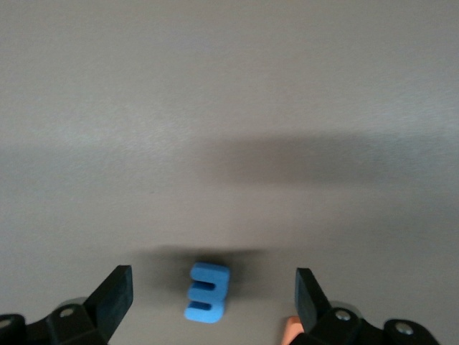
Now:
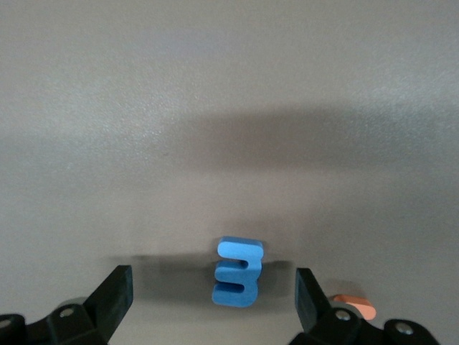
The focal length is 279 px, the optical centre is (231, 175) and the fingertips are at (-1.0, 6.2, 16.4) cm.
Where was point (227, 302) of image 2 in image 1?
[197, 318]
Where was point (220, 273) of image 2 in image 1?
[192, 293]
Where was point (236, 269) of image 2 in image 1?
[205, 291]
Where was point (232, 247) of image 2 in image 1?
[202, 272]
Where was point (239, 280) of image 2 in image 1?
[208, 300]
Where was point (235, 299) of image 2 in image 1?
[204, 316]
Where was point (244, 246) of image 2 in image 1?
[213, 271]
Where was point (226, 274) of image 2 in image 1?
[198, 295]
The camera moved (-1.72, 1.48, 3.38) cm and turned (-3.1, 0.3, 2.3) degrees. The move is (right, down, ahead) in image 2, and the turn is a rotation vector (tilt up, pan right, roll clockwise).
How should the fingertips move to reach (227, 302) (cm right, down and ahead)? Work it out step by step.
Match in image 1: (197, 318)
Lens distortion: small
Without the rotation = (197, 318) rotated by (3.1, -0.3, -2.3) degrees = (202, 301)
Parallax in x = 202 − 227 = -25 px
Pixels from centre = 202 − 231 = -29 px
Depth = (focal length × move right − pixels from centre × move ahead) ÷ parallax = (279 × (-1.72) − (-29) × 3.38) ÷ (-25) = (-479.88 − (-98.02)) ÷ (-25) = -381.86 ÷ (-25) = 15.3 cm
Right of the camera = (x − centre x) × depth ÷ focal length = (227 − 231) × 15.3 ÷ 279 = -0.2 cm
Down from the camera = (y − centre y) × depth ÷ focal length = (302 − 175) × 15.3 ÷ 279 = 7.0 cm
From the fingertips = (right, down, depth) − fingertips = (-0.2, 7.0, 15.3) − (-1.0, 6.2, 16.4) = (0.8, 0.8, -1.1) cm
Would the fingertips close on that exact spot? yes
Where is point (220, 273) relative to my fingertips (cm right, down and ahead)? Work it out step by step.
Match in image 1: (192, 293)
Lens distortion: small
Without the rotation = (192, 293) rotated by (3.1, -0.3, -2.3) degrees = (196, 277)
Parallax in x = 196 − 220 = -24 px
Pixels from centre = 196 − 231 = -35 px
Depth = (focal length × move right − pixels from centre × move ahead) ÷ parallax = (279 × (-1.72) − (-35) × 3.38) ÷ (-24) = (-479.88 − (-118.3)) ÷ (-24) = -361.58 ÷ (-24) = 15.1 cm
Right of the camera = (x − centre x) × depth ÷ focal length = (220 − 231) × 15.1 ÷ 279 = -0.6 cm
Down from the camera = (y − centre y) × depth ÷ focal length = (273 − 175) × 15.1 ÷ 279 = 5.3 cm
From the fingertips = (right, down, depth) − fingertips = (-0.6, 5.3, 15.1) − (-1.0, 6.2, 16.4) = (0.4, -0.9, -1.3) cm
Would the fingertips close on that exact spot? maybe
